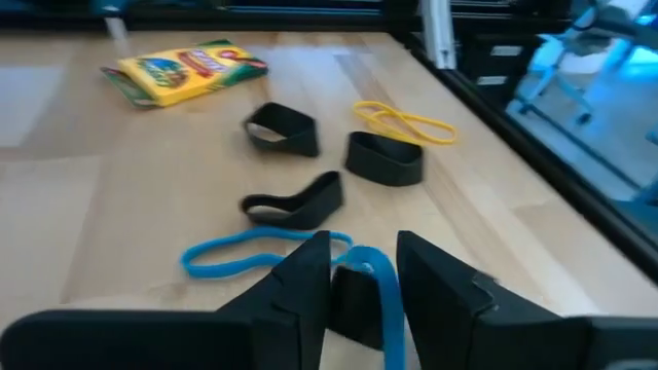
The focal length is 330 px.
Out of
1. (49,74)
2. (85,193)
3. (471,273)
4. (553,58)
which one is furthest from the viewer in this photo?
(553,58)

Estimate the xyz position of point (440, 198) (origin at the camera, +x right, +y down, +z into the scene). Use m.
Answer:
(0.067, 0.007, 0.207)

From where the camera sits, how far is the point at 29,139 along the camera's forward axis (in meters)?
0.204

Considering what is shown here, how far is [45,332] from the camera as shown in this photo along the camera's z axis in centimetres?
3.5

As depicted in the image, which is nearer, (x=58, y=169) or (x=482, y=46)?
(x=58, y=169)

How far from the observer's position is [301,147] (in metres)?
0.216

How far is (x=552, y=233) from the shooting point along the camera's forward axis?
19.6cm

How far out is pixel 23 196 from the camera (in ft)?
0.564

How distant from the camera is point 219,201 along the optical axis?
0.184m

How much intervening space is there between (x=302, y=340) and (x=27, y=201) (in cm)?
18.8

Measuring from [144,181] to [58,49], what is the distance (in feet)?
0.682

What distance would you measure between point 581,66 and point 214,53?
2.542m

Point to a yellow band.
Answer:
[404, 121]

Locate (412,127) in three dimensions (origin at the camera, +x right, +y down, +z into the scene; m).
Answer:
(0.063, -0.047, 0.258)

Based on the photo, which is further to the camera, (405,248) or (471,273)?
(405,248)

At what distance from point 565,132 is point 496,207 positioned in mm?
1898

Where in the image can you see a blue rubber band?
[391,298]

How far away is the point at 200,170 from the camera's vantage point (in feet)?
0.660

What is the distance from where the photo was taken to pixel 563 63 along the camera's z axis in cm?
203.9
